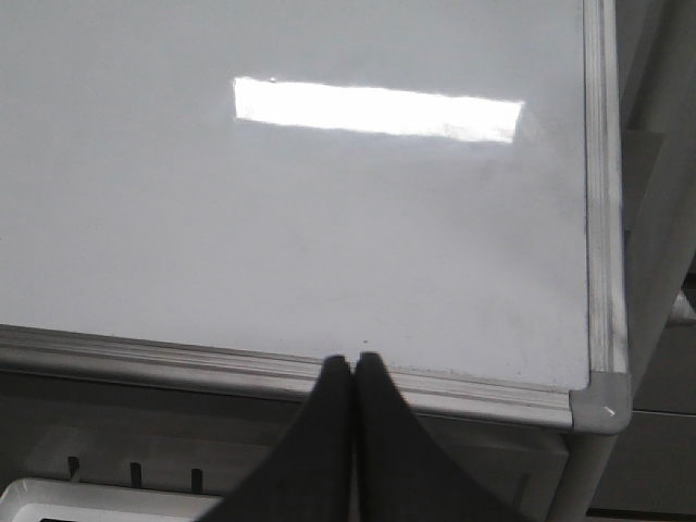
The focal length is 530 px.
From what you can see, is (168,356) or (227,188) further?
(227,188)

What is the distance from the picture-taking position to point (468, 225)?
0.958ft

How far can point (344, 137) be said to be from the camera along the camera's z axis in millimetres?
302

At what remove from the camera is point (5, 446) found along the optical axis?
344 mm

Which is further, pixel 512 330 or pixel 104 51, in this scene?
pixel 104 51

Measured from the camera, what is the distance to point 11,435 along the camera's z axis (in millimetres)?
333

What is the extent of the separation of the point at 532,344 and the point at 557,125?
12.8 centimetres

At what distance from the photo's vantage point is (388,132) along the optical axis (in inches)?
11.99

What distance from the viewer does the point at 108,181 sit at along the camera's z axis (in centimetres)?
28.6

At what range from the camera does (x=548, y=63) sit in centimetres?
32.1

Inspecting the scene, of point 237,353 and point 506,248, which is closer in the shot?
point 237,353

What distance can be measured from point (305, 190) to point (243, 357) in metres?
0.09

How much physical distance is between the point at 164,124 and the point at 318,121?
0.09 metres

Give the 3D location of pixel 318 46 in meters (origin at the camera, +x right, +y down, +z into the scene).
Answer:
(-0.020, -0.120, 0.315)

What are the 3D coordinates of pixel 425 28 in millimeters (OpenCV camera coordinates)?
(44, -133, 323)

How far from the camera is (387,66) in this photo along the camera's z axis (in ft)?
1.03
